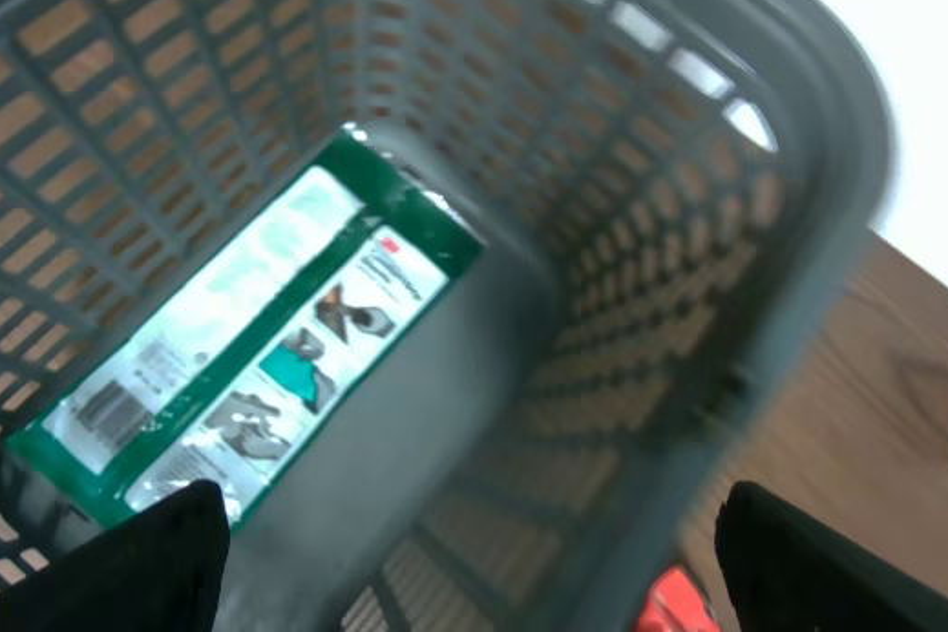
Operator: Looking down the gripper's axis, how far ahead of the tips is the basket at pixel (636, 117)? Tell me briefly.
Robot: Roughly 25.3 cm.
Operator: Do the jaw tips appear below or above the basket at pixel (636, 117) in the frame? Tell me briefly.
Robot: In the frame, the jaw tips are below the basket at pixel (636, 117).
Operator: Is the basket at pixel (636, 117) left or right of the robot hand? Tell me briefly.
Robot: From what I can see, right.
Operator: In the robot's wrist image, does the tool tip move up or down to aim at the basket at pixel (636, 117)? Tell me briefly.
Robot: Up, in its own frame.
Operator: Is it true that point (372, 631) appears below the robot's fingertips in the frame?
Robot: Yes.
